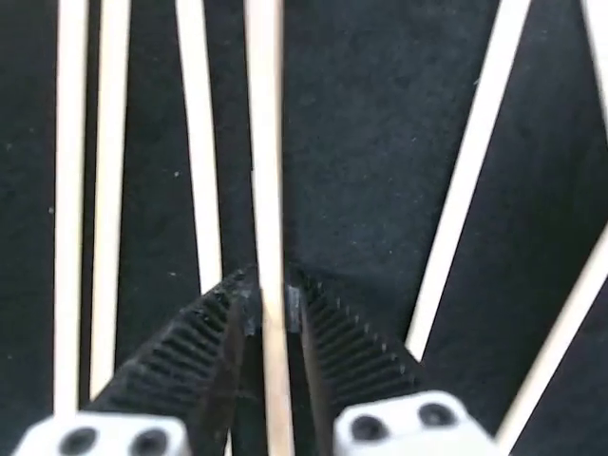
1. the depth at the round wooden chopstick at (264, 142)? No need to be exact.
roughly 11 centimetres
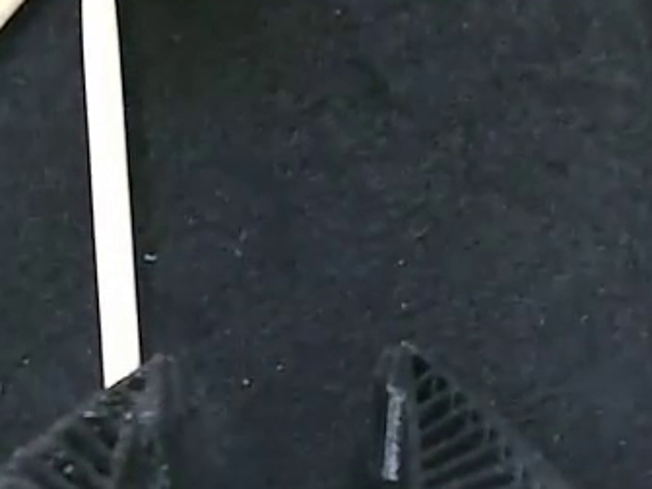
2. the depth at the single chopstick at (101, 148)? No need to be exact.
roughly 14 centimetres
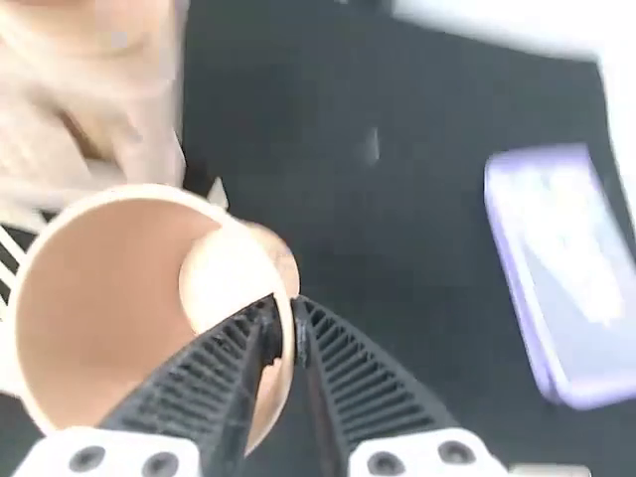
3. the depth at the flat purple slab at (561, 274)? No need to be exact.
roughly 41 centimetres
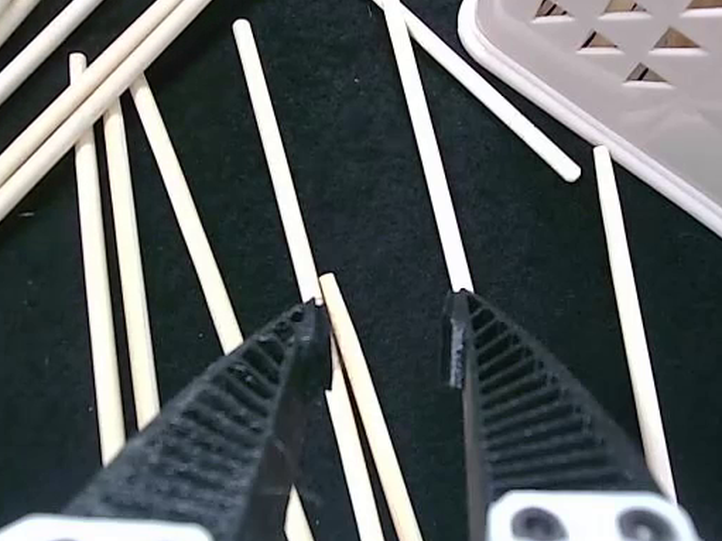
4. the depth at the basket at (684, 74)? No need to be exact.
roughly 16 centimetres
